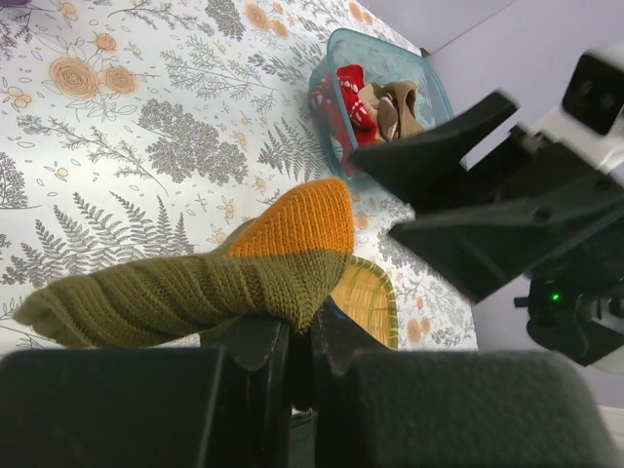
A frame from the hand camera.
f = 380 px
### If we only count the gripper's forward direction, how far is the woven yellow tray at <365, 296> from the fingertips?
Estimated 19.5 centimeters.

